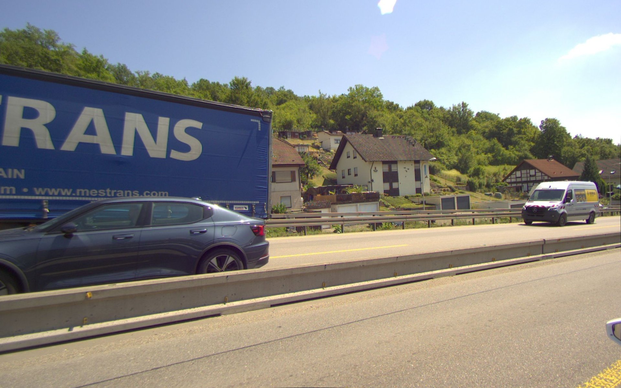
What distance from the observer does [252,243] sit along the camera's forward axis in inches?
207

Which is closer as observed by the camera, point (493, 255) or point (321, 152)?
point (493, 255)

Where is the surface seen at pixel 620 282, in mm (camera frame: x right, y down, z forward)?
(5573, 1496, 5764)

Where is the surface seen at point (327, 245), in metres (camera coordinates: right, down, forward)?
(0.45, 1.46, 9.77)

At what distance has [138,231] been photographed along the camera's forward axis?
4424mm

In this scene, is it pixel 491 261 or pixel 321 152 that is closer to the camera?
pixel 491 261

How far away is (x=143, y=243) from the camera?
14.4 feet

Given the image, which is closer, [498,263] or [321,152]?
[498,263]

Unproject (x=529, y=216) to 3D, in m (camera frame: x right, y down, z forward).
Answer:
(13.42, 1.19, 19.70)

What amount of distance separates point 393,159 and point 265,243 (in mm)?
47680

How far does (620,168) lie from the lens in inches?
2926

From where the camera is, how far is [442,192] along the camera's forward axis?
52.1 m

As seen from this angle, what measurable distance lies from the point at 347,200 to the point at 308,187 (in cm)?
779

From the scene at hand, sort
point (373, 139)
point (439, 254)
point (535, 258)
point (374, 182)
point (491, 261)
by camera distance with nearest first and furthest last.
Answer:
1. point (439, 254)
2. point (491, 261)
3. point (535, 258)
4. point (374, 182)
5. point (373, 139)

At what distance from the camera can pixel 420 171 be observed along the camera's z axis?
174 feet

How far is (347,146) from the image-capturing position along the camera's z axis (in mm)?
53423

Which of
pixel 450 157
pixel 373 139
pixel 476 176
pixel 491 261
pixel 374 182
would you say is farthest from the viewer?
pixel 450 157

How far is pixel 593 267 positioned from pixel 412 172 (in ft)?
154

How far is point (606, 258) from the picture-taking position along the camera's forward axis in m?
8.07

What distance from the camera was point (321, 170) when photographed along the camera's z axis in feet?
174

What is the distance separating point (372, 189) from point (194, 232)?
119ft

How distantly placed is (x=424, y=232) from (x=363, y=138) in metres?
40.3

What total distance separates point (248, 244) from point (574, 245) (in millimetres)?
9576
